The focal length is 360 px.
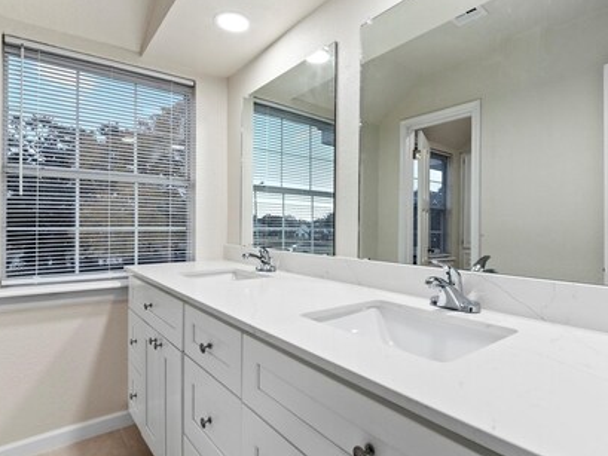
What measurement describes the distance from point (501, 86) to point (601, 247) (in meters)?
0.53

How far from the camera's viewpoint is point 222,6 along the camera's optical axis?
1.70m

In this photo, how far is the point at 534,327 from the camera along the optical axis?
800 mm

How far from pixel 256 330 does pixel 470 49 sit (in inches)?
41.4

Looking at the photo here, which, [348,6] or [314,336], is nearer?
[314,336]

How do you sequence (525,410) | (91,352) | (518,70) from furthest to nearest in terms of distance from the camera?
(91,352), (518,70), (525,410)

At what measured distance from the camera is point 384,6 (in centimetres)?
136

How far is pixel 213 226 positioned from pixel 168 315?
3.57 ft

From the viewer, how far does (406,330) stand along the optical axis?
1037mm

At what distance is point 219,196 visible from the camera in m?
2.52

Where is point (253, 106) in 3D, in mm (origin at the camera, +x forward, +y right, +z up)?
(2253, -287, 736)

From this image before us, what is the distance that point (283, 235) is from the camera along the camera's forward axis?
6.54 ft

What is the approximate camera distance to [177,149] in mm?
2418

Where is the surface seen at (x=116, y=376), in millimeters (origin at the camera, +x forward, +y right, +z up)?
(2200, -1033, -838)

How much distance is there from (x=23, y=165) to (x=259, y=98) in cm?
123

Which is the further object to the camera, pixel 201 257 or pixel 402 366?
pixel 201 257

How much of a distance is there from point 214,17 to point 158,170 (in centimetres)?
97

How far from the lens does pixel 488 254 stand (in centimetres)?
102

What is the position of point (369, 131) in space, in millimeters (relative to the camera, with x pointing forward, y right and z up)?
(1444, 272, 389)

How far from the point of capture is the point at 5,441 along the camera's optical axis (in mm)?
1955

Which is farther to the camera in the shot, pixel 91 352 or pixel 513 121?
pixel 91 352

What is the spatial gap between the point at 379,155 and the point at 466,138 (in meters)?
0.38

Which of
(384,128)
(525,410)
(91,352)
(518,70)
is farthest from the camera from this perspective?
(91,352)
